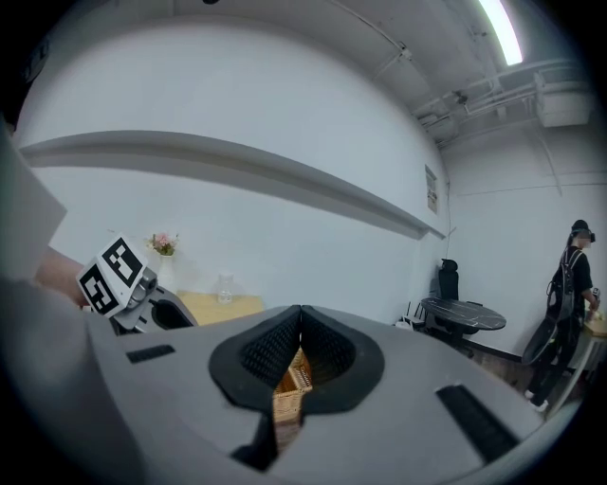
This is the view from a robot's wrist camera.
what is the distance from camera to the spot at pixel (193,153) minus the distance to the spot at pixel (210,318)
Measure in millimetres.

Roughly 120 mm farther from the camera.

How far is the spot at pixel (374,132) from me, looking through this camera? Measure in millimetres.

It's 905 mm away.

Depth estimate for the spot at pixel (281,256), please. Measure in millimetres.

I'd estimate 803 mm.

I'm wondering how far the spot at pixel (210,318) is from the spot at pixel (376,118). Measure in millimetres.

approx 1724 mm

